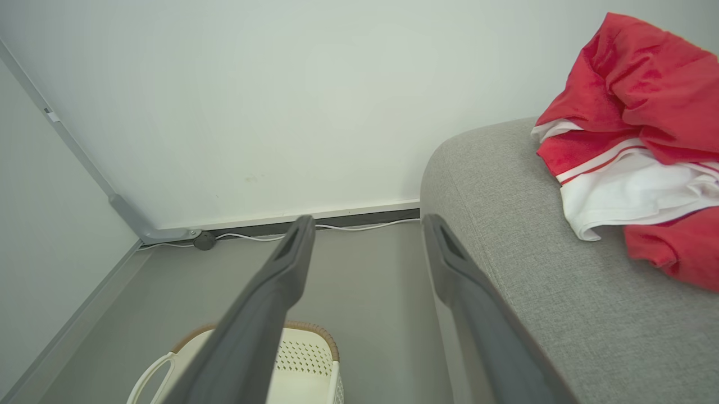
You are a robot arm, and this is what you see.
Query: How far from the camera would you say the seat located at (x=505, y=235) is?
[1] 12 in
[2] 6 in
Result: 1
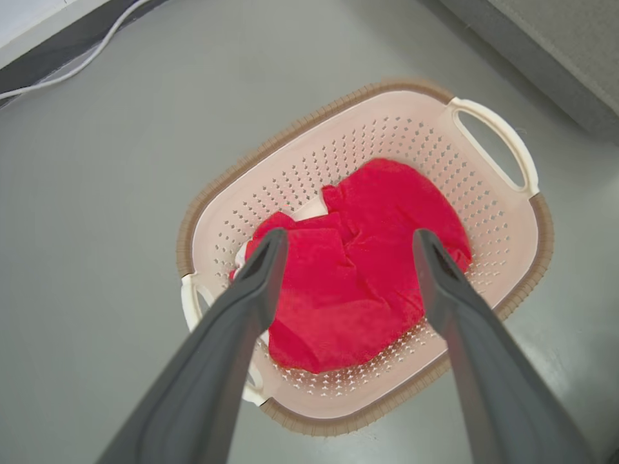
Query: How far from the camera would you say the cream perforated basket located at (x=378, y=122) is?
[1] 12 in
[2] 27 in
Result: 1
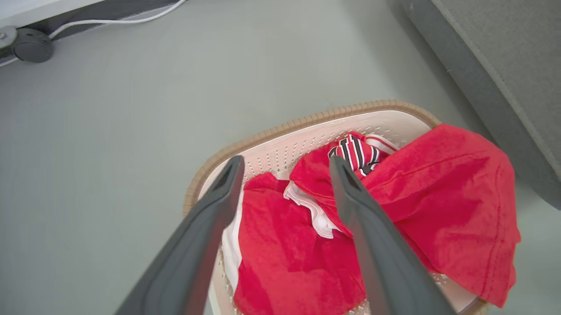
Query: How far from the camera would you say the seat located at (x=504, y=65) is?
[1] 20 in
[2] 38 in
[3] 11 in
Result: 3
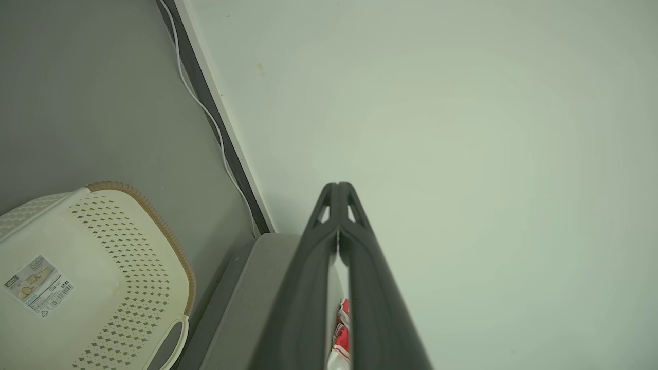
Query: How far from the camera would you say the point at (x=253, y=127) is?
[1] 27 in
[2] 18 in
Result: 1
